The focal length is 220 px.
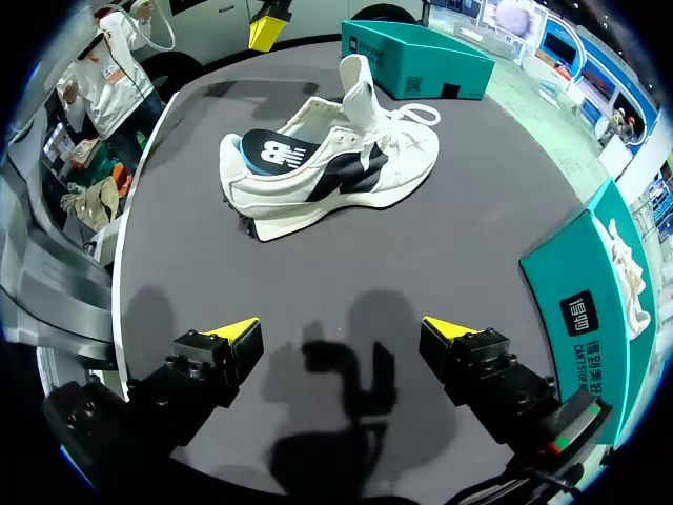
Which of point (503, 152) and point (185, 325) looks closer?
point (185, 325)

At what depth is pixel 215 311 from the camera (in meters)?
0.225

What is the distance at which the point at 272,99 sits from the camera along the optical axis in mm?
421

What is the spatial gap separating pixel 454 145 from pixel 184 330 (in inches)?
20.06

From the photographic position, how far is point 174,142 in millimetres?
384

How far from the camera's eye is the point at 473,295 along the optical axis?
228mm

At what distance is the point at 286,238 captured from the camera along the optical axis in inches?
10.44

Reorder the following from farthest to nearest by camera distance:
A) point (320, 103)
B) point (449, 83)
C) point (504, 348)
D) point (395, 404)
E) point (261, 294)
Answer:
point (449, 83), point (261, 294), point (320, 103), point (395, 404), point (504, 348)

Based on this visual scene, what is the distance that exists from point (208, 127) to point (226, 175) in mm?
342

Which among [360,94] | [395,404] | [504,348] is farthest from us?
[395,404]

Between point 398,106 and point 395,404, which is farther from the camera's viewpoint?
point 398,106

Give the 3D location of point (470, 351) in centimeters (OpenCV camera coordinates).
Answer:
(4.7, 4.0, 6.4)

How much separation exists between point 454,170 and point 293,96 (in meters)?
0.378

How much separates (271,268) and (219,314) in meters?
0.086

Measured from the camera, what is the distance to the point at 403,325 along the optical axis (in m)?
0.218

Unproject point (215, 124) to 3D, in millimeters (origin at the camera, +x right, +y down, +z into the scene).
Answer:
(-284, -264, 393)

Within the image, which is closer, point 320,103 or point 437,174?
point 320,103

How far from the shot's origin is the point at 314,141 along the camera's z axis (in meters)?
0.252

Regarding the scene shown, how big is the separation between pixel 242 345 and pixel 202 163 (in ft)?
1.254

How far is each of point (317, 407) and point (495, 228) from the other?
32.2cm

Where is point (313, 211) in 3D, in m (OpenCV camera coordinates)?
(-0.032, -0.035, 0.257)

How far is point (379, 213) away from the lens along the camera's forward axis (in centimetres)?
27.8

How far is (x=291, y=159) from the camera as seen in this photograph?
21.8 centimetres
